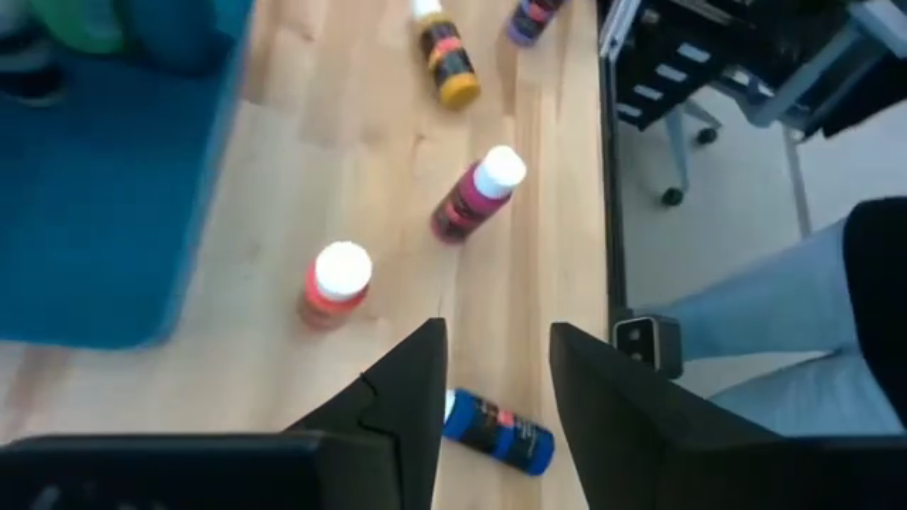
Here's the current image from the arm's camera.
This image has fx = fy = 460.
To keep a tool well away from the orange-red bottle at (337, 281), on which side of the blue paint bottle at (496, 435) should it wait, right or left in the image? right
If the orange-red bottle at (337, 281)'s image x-coordinate (increasing rightward) were mistakenly reported using the blue paint bottle at (496, 435)'s, would the value be too large or too small? too large
Would a line sliding down from the top of the photo reach the orange-red bottle at (337, 281) before the blue paint bottle at (496, 435)? yes
